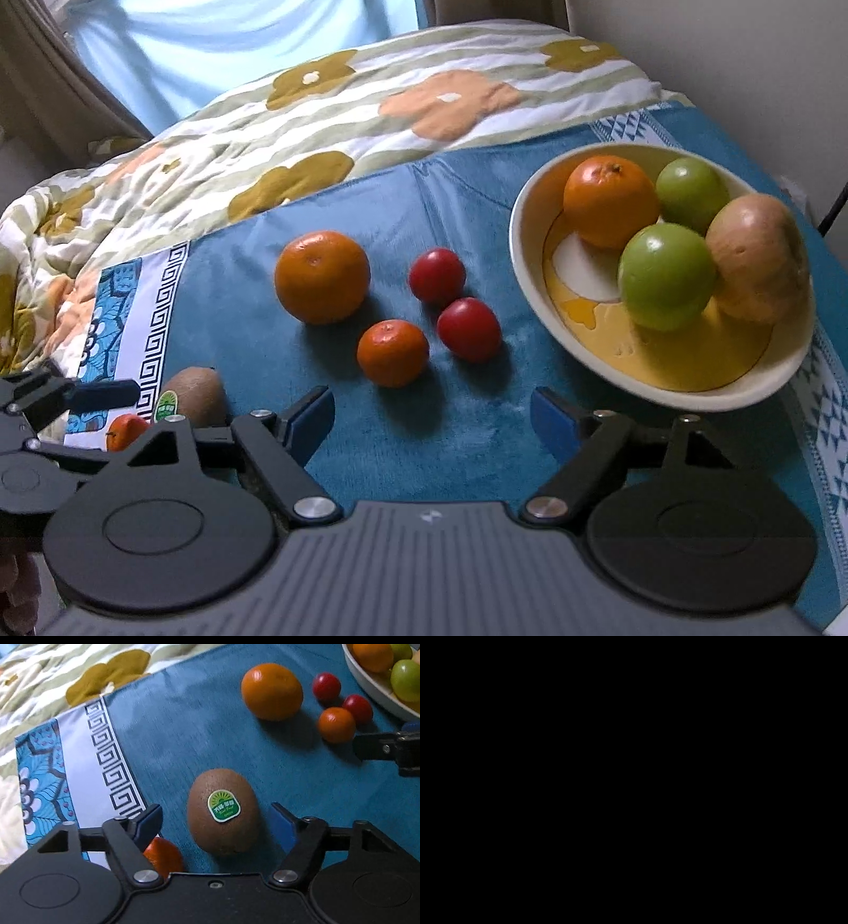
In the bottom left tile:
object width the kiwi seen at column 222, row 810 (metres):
0.046
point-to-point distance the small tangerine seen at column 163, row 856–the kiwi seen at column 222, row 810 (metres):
0.049
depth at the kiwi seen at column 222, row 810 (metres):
0.142
